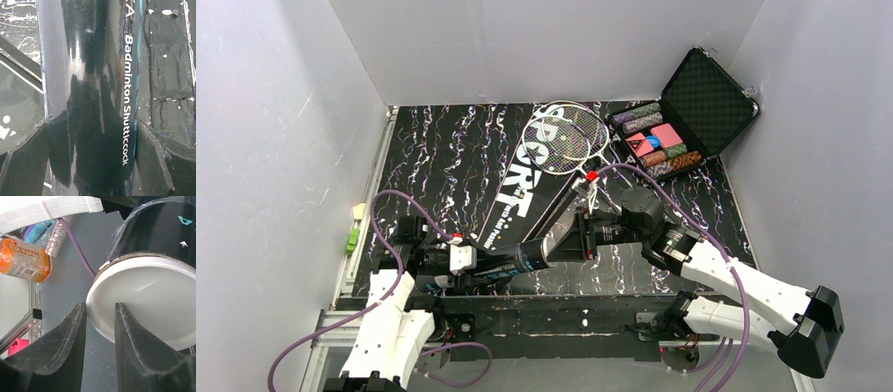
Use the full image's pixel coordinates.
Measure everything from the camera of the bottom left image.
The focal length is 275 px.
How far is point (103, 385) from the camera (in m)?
0.505
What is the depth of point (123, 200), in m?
0.291
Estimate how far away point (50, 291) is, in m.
0.778
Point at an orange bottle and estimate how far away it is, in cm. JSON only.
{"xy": [19, 259], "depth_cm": 74.4}
